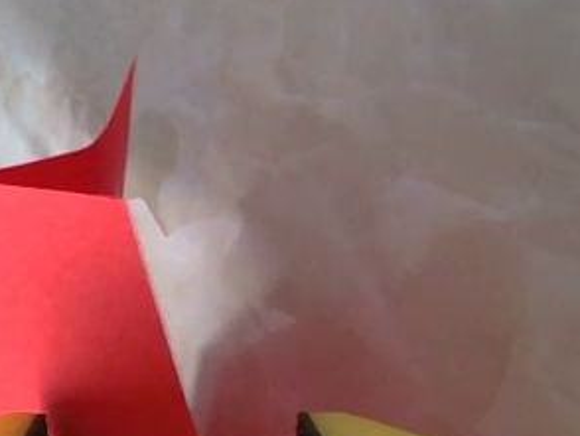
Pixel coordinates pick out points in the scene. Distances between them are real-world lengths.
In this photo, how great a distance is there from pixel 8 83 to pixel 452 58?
0.227 meters

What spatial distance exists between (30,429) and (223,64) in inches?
3.99

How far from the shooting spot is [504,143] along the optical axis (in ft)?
0.358

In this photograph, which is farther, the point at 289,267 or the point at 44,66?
the point at 44,66

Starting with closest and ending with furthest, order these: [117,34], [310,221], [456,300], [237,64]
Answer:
[456,300] → [310,221] → [237,64] → [117,34]

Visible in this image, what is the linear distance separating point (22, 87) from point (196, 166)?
138 millimetres

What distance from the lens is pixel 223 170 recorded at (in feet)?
0.542

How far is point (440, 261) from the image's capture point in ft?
0.385

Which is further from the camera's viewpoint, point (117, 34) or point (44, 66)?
point (44, 66)

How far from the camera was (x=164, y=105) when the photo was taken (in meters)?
0.188

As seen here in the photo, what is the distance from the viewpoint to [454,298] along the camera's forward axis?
0.115m

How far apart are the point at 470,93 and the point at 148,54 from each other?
0.347ft

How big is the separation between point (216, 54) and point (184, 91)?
0.050 ft

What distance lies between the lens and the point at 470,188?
113mm

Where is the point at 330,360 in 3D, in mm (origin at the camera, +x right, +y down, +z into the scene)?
(6, 24, 136)

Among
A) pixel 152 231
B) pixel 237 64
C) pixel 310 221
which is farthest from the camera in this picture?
pixel 152 231

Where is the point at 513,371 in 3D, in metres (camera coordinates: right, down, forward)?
(0.029, 0.020, 0.108)

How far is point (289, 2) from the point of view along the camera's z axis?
5.82 inches

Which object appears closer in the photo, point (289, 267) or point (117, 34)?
point (289, 267)

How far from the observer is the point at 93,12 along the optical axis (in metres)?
0.227

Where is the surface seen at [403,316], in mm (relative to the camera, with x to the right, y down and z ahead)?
(17, 15, 123)

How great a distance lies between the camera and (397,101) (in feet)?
0.410

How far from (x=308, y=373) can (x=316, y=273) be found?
1.8 cm
